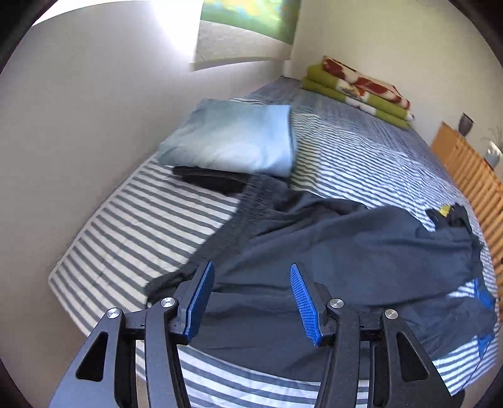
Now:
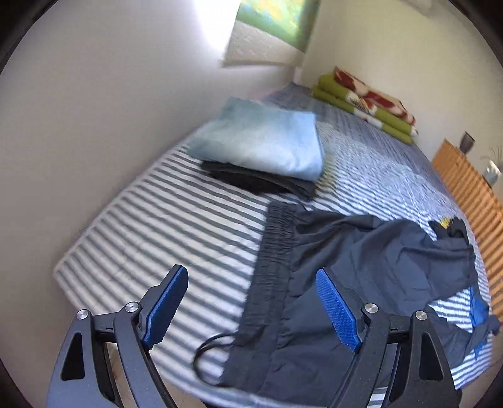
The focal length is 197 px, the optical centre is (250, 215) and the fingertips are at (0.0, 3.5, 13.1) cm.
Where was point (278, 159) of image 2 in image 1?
[244, 158]
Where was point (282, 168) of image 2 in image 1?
[247, 167]
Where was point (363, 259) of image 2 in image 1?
[345, 252]
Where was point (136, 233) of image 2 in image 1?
[114, 242]
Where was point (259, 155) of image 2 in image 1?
[224, 156]
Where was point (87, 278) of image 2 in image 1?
[73, 286]
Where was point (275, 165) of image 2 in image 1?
[241, 164]
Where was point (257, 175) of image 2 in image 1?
[225, 176]
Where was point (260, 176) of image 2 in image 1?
[228, 176]
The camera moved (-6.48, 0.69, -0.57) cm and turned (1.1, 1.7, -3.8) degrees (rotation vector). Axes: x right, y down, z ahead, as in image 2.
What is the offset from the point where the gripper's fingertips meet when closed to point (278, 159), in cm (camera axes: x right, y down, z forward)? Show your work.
In image 1: (244, 158)
Lens distortion: small
Without the rotation = (244, 158) rotated by (-1.1, -1.7, 3.8) degrees = (242, 162)
Shift in x = 242 − 278 = -36 px
Pixels from centre = 242 − 250 = -8 px
Depth = (focal length × move right − pixels from centre × move ahead) ÷ shift = (197 × (-6.48) − (-8) × (-0.57)) ÷ (-36) = (-1276.56 − 4.56) ÷ (-36) = -1281.12 ÷ (-36) = 35.6 cm
Right of the camera ≈ 5.2 cm
Down from the camera ≈ -10.5 cm
Offset = (right, down, depth) − fingertips = (5.2, -10.5, 35.6) − (0.0, 3.5, 13.1) = (5.2, -14.0, 22.5) cm
Between the fingers? no
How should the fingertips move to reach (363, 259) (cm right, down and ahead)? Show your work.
In image 1: (345, 252)
Lens distortion: too large to triangulate
Depth by eye ≈ 29.3 cm
Right of the camera ≈ 19.6 cm
Down from the camera ≈ 7.6 cm
Offset = (right, down, depth) − fingertips = (19.6, 7.6, 29.3) − (0.0, 3.5, 13.1) = (19.6, 4.1, 16.2) cm
Between the fingers? no
